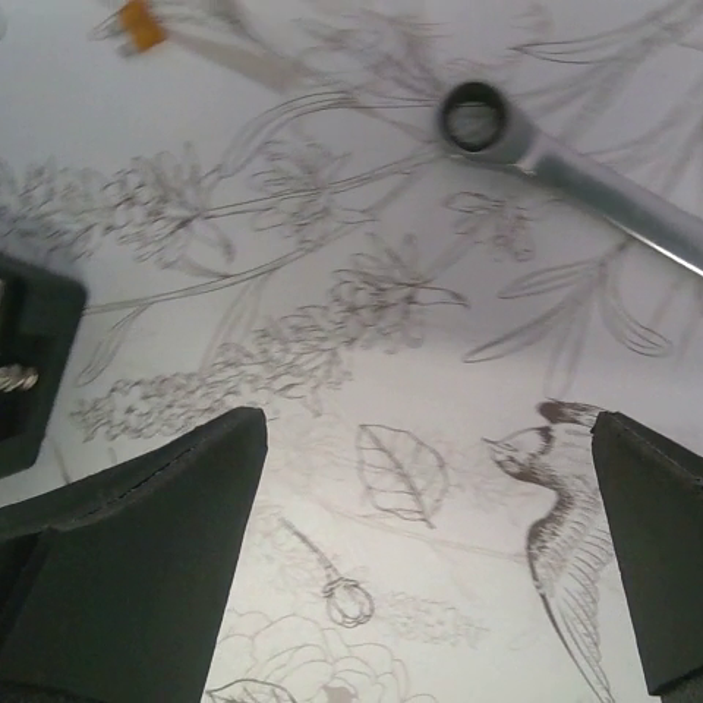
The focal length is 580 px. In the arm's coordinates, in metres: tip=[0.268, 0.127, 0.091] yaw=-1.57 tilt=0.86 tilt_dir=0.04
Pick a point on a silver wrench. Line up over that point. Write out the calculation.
Silver wrench: pixel (484, 128)
Where the gripper would land: (434, 395)
Gap right in the image ≈ 0.020 m
Gap up in the image ≈ 0.105 m
Image right, in the arm's axes = (cos(yaw), sin(yaw)) = (cos(-1.57), sin(-1.57)) = (0.001, -1.000)
Image up, in the arm's axes = (-sin(yaw), cos(yaw)) = (1.000, 0.001)
Move = gap right × image right + gap up × image up = 0.020 × (0.001, -1.000) + 0.105 × (1.000, 0.001) = (0.105, -0.020) m
New position = tip + move = (0.268, 0.127) + (0.105, -0.020) = (0.373, 0.107) m
Length of the move = √(0.105² + (-0.020)²) = 0.107 m
Already lined up (within 0.02 m)? 0.107 ≥ 0.02, so no
